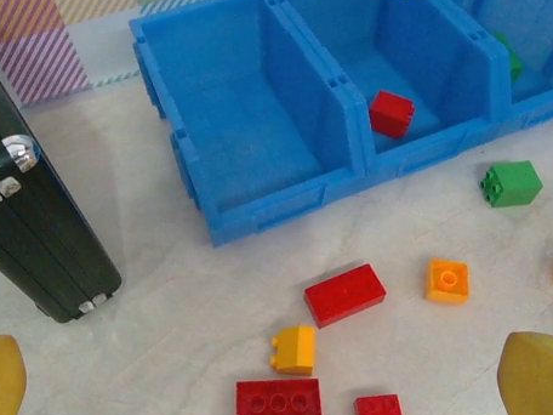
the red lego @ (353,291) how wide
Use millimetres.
about 34mm
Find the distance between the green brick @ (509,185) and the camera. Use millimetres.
about 449mm
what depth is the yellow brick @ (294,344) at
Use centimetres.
about 37.5cm
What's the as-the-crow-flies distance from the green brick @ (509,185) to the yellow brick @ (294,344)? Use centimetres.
about 25.6cm
